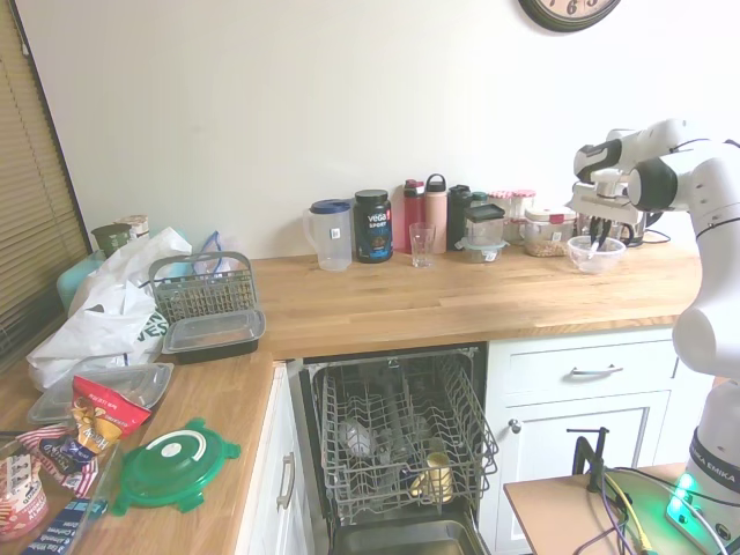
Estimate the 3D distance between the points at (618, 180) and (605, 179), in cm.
3.2
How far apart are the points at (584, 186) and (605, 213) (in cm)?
9.9
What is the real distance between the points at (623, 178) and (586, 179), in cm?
8.8
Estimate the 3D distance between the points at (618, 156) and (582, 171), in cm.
16.8
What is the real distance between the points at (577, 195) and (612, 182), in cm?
17.2
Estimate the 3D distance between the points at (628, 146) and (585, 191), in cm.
35.7
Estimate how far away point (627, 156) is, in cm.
101.7
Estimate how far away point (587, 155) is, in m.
1.171
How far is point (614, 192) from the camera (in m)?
1.289
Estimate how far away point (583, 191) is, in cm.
136.6
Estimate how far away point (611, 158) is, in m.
1.053
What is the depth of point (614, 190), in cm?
128.7
